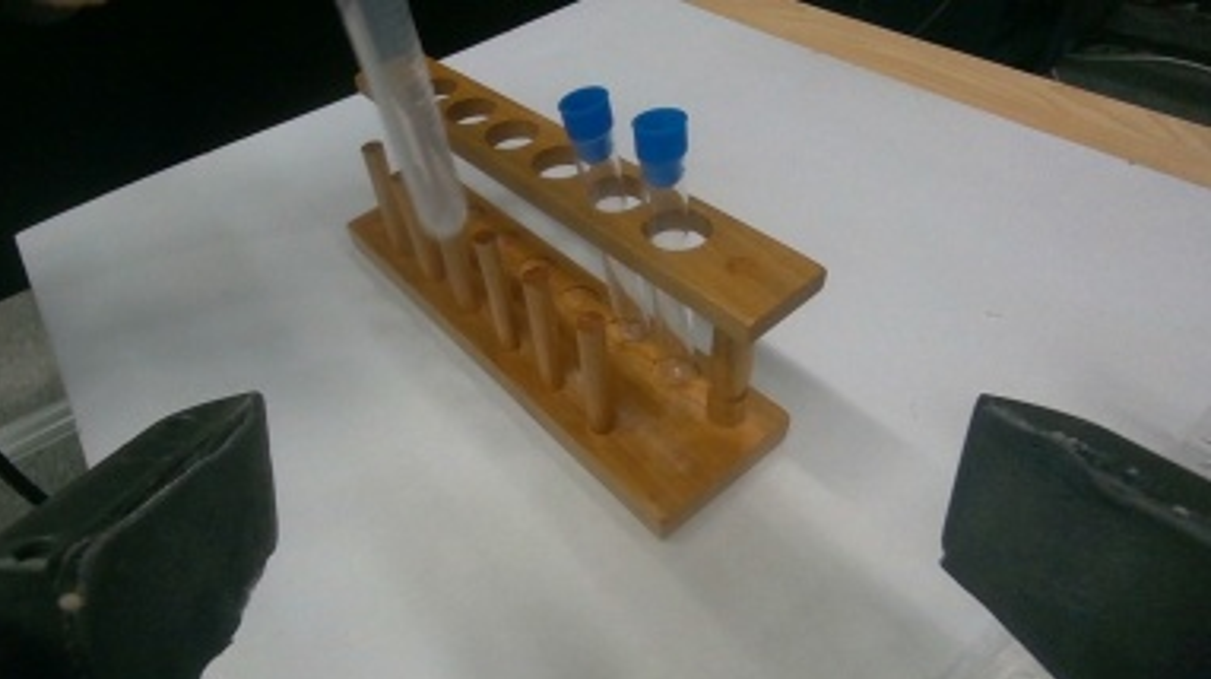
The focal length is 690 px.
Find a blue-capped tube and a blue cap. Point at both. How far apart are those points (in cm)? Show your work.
Blue-capped tube: at (581, 106), depth ~ 21.6 cm
Blue cap: at (664, 122), depth ~ 20.2 cm
Offset in the image plane ~ 2.5 cm
Depth offset = 21.6 - 20.2 = 1.4 cm
Distance = sqrt(offset in the image plane**2 + depth offset**2) = sqrt(2.5**2 + 1.4**2) = 2.9 cm
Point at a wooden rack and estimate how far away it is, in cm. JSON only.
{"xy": [664, 436], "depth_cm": 25.8}
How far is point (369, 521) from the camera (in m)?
0.266
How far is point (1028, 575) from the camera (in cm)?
7.5
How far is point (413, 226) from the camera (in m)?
0.303
